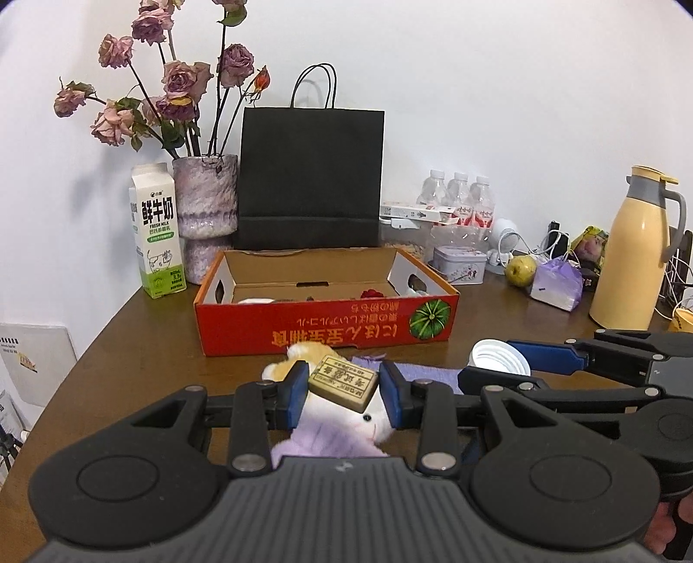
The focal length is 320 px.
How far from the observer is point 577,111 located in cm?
65.0

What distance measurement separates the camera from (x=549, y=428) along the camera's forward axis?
0.063 metres

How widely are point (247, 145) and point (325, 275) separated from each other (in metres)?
0.271

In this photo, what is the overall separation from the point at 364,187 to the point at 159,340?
413 mm

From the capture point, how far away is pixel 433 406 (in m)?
0.087

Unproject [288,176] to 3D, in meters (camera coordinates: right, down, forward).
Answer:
(-0.097, -0.193, 0.527)

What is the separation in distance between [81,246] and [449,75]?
94.9 centimetres

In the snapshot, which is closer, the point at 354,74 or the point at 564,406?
the point at 564,406

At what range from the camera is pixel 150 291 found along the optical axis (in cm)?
49.0

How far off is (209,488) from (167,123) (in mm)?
579

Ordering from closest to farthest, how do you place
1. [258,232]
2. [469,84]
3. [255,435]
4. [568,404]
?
[255,435] < [568,404] < [258,232] < [469,84]

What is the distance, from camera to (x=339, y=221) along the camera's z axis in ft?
1.853

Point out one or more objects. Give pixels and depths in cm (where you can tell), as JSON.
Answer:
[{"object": "red cardboard box", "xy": [325, 334]}, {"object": "counter", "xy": [130, 338], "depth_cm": 37.6}, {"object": "black paper bag", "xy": [310, 182], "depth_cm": 53.6}, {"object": "small tan block", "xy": [342, 381], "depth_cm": 14.9}]

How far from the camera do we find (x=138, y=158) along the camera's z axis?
54.6 centimetres

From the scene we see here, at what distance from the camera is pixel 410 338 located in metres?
0.405

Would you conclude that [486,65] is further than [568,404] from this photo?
Yes

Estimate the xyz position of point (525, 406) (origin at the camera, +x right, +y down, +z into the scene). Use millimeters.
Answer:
(53, 35, 80)

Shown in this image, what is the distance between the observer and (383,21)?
51.8 centimetres
